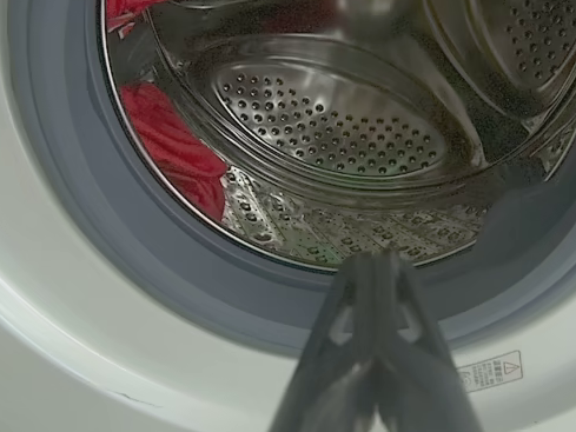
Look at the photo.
From the lens, the spot at column 60, row 219 is about thirty-eight centimetres away.
The image puts the spot at column 372, row 111 at a depth of seventy-one centimetres.
The camera sees the spot at column 51, row 425 at a depth of forty-six centimetres.
The camera's distance to the spot at column 444, row 178 is greater than its distance to the spot at column 256, row 337 by thirty-three centimetres.
A string stretched from the spot at column 60, row 219 to the spot at column 372, row 111 would measure forty-three centimetres.
Of the spot at column 252, row 367 and the spot at column 471, row 312, the more remote from the camera is the spot at column 252, row 367.
Measured in 3D, the distance from the spot at column 444, row 178 to the spot at column 252, row 367 is forty-one centimetres.
